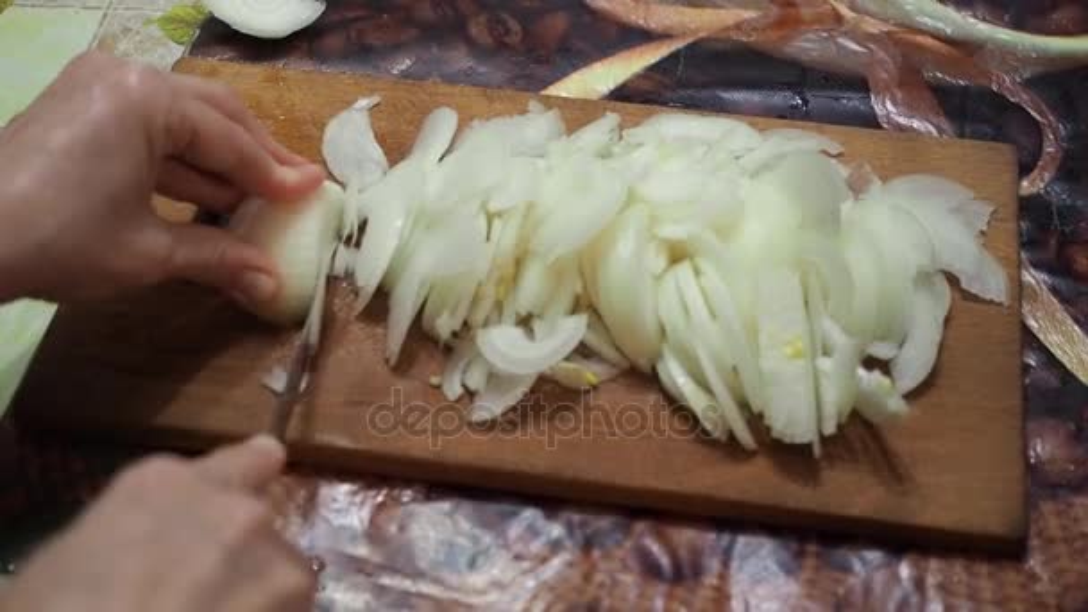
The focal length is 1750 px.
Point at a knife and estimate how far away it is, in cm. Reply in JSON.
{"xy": [301, 358], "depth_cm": 64.6}
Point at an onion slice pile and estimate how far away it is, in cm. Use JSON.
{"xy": [659, 263], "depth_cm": 63.1}
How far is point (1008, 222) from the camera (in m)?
0.677
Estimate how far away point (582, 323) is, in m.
0.630
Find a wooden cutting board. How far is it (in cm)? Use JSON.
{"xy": [561, 432], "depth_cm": 62.9}
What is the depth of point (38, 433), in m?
0.647
